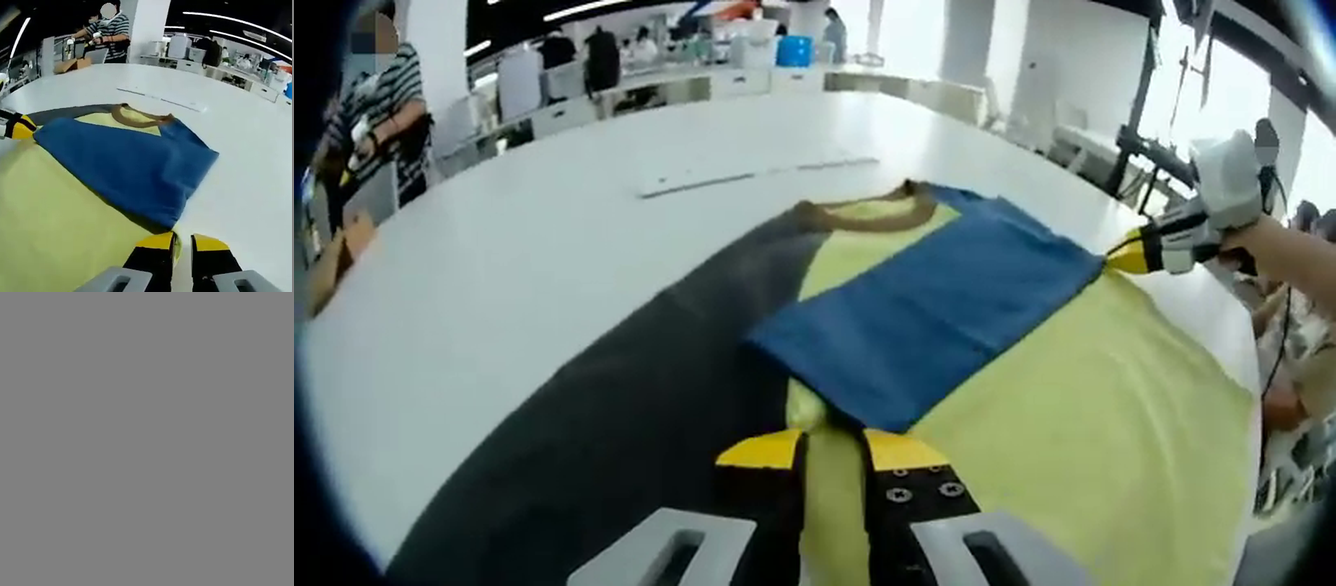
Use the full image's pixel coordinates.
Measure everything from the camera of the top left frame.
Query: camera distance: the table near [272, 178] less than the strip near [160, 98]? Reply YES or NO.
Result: YES
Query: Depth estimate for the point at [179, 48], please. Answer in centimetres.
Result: 196.9
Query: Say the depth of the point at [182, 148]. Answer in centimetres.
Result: 21.7
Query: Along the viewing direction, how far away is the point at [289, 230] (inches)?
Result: 3.6
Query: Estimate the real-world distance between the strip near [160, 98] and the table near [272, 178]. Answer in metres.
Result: 0.334
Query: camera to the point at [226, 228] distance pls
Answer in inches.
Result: 4.6
